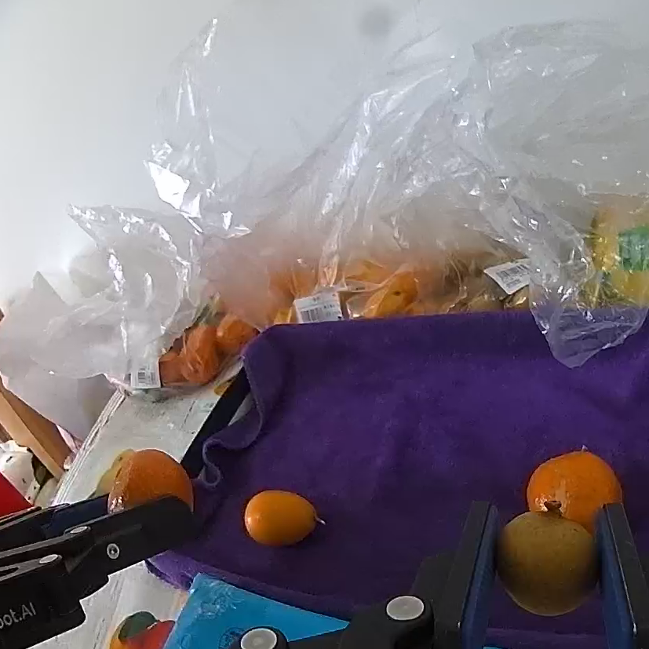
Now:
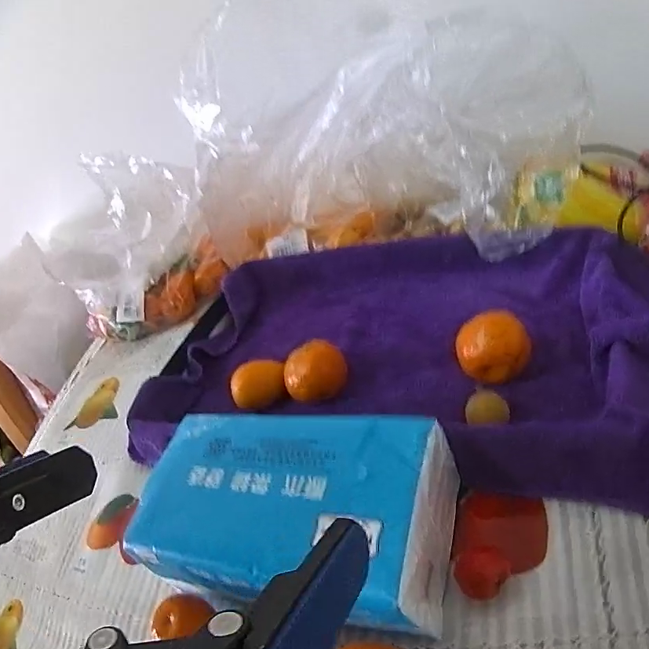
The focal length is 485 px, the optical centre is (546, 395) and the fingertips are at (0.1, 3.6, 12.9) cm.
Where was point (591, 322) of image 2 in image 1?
out of view
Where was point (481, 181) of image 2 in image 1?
[555, 261]
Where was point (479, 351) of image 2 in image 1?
[558, 511]
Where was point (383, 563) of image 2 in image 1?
out of view
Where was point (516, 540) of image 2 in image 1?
out of view
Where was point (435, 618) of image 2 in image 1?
out of view
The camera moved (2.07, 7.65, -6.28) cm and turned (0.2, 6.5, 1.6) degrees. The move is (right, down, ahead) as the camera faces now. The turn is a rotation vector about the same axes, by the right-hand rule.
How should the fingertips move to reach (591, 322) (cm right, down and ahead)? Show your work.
Match in image 1: out of view, so can't triangulate
Estimated depth ≈ 31.0 cm
Right of the camera = (x − centre x) × depth ÷ focal length = (591 − 546) × 31.0 ÷ 485 = 2.9 cm
Down from the camera = (y − centre y) × depth ÷ focal length = (322 − 395) × 31.0 ÷ 485 = -4.7 cm
From the fingertips = (right, down, depth) − fingertips = (2.9, -4.7, 31.0) − (0.1, 3.6, 12.9) = (2.8, -8.3, 18.1) cm
Would closing now pinch that exact spot? no
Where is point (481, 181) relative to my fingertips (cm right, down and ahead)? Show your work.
Match in image 1: (555, 261)
Lens distortion: too large to triangulate
Estimated depth ≈ 28.2 cm
Right of the camera ≈ -4.1 cm
Down from the camera ≈ -13.4 cm
From the fingertips = (right, down, depth) − fingertips = (-4.1, -13.4, 28.2) − (0.1, 3.6, 12.9) = (-4.2, -17.0, 15.3) cm
Would closing now pinch that exact spot? no
